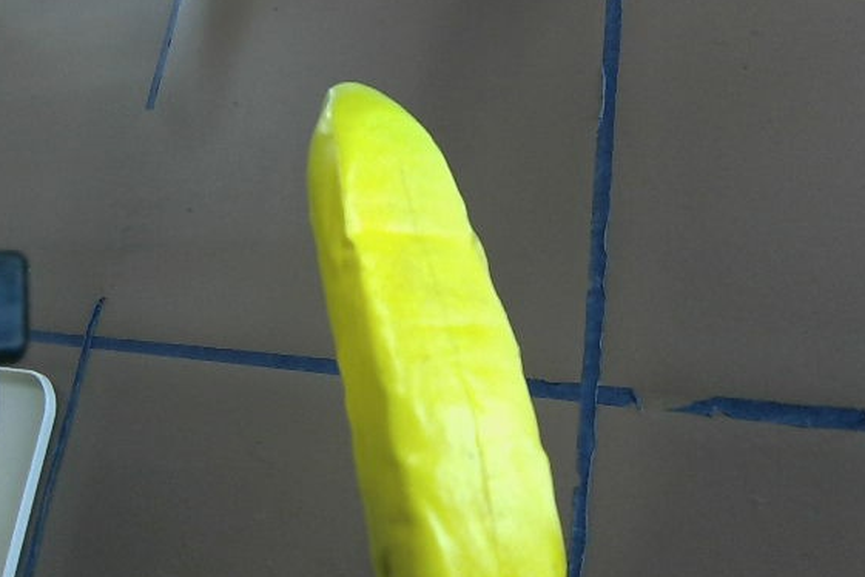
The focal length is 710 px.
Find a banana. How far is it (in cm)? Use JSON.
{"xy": [454, 474], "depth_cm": 12.5}
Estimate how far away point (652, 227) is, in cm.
39.1
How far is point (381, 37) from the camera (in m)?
0.52
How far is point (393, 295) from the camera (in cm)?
13.8
